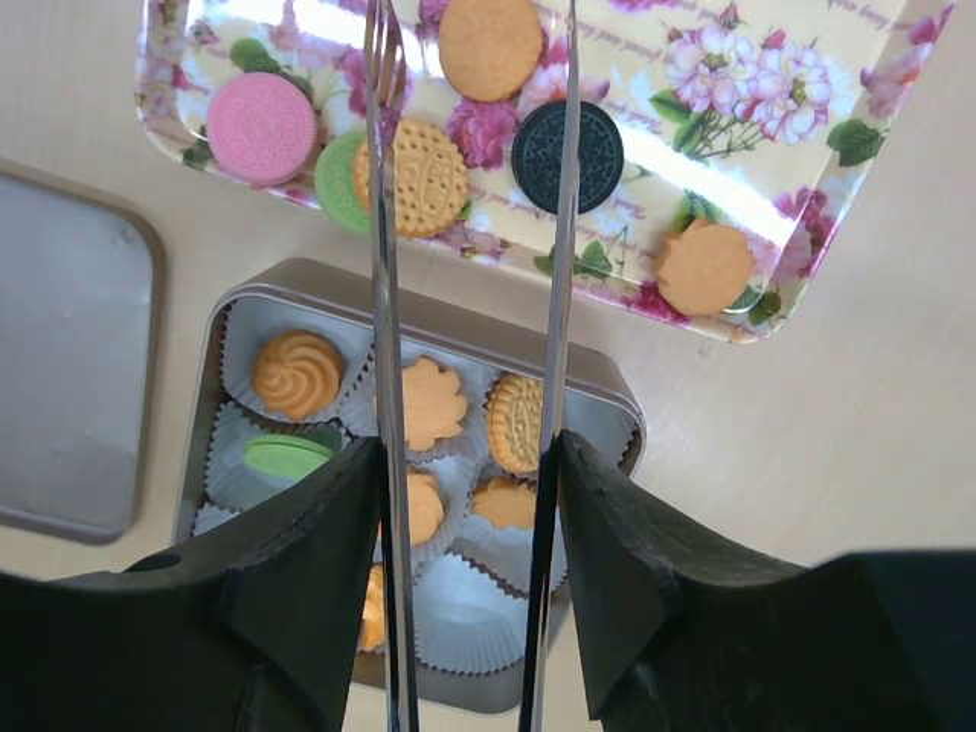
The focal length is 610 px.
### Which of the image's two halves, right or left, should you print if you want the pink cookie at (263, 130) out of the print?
right

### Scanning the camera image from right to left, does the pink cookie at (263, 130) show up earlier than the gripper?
no

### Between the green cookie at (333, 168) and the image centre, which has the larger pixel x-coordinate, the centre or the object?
the centre

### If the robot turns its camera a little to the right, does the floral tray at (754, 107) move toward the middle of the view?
yes

